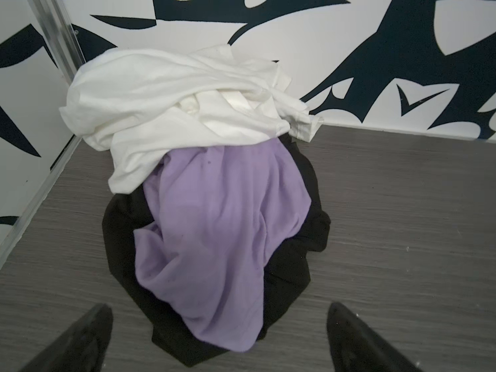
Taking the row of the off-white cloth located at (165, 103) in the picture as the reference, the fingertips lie below it.
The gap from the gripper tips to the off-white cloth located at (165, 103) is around 7 inches.
